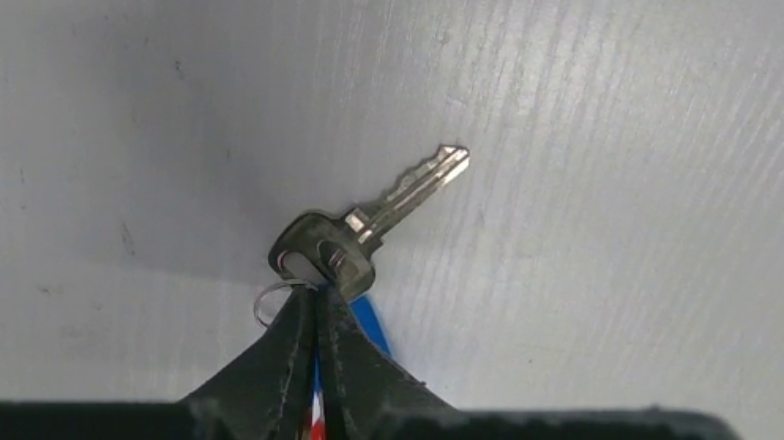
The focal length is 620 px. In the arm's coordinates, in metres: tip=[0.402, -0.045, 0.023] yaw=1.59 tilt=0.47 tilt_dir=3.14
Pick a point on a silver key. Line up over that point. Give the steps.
Silver key: pixel (338, 246)
Where the gripper would land: (319, 282)
Error right in the image ~ 0.005 m
Error up in the image ~ 0.011 m
Image right, in the arm's axes = (cos(yaw), sin(yaw)) = (cos(1.59), sin(1.59)) = (-0.019, 1.000)
Image up, in the arm's axes = (-sin(yaw), cos(yaw)) = (-1.000, -0.019)
Move = error right * image right + error up * image up = 0.005 * (-0.019, 1.000) + 0.011 * (-1.000, -0.019) = (-0.011, 0.005) m
Goal = tip + move = (0.402, -0.045) + (-0.011, 0.005) = (0.391, -0.040) m
Distance to move = sqrt((-0.011)**2 + 0.005**2) = 0.012 m
Lined up already (within 0.02 m)? 0.012 < 0.02, so yes
